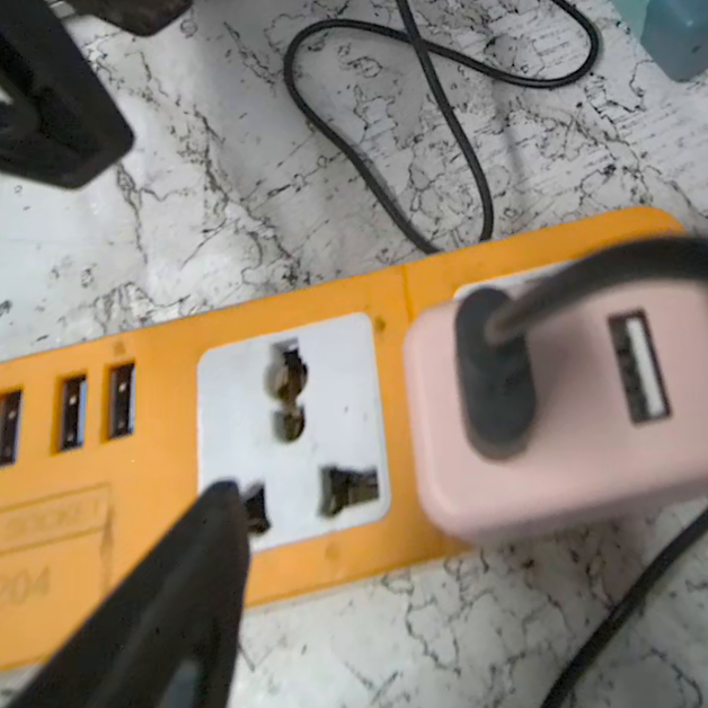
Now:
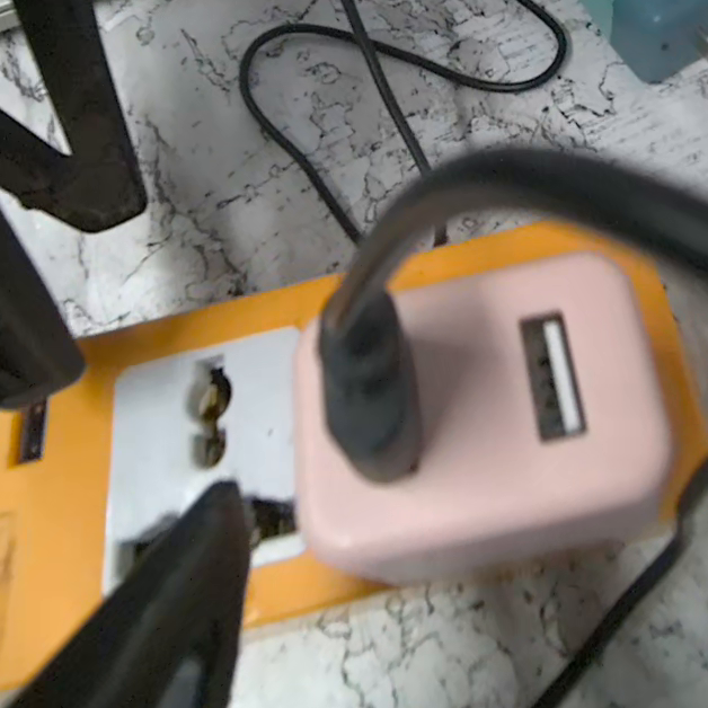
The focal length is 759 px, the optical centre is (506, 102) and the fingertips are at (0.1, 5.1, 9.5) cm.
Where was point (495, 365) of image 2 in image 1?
[590, 355]
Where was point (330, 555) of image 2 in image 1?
[443, 519]
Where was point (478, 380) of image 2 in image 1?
[576, 369]
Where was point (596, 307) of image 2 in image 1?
[675, 306]
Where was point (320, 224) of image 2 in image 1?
[368, 212]
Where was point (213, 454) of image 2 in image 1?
[294, 430]
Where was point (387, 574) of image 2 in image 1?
[480, 536]
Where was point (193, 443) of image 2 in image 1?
[274, 419]
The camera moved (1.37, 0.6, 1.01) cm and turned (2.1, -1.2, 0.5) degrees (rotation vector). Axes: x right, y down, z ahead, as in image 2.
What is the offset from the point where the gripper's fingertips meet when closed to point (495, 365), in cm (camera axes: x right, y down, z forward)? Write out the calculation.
In image 1: (590, 355)
Lens distortion: small
Without the rotation = (590, 355) rotated by (-2.1, 1.2, -0.5) degrees = (610, 386)
Disparity in x = 610 - 495 = 115 px
Pixels from centre = 610 - 506 = 104 px
Depth = (focal length × move right - pixels from centre × move ahead) / disparity = (759 × 1.37 - 104 × 1.01) / 115 = (1039.83 - 105.04) / 115 = 934.79 / 115 = 8.1 cm
Right of the camera ≈ -0.1 cm
Down from the camera ≈ 2.6 cm
From the fingertips = (right, down, depth) - fingertips = (-0.1, 2.6, 8.1) - (0.1, 5.1, 9.5) = (-0.2, -2.5, -1.4) cm
Between the fingers? no
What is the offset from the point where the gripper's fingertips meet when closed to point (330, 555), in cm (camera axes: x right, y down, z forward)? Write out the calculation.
In image 1: (443, 519)
Lens distortion: small
Without the rotation = (443, 519) rotated by (-2.1, 1.2, -0.5) degrees = (462, 556)
Disparity in x = 462 - 330 = 132 px
Pixels from centre = 462 - 506 = -44 px
Depth = (focal length × move right - pixels from centre × move ahead) / disparity = (759 × 1.37 - (-44) × 1.01) / 132 = (1039.83 - (-44.44)) / 132 = 1084.27 / 132 = 8.2 cm
Right of the camera ≈ -1.9 cm
Down from the camera ≈ 4.6 cm
From the fingertips = (right, down, depth) - fingertips = (-1.9, 4.6, 8.2) - (0.1, 5.1, 9.5) = (-2.0, -0.5, -1.3) cm
Between the fingers? maybe
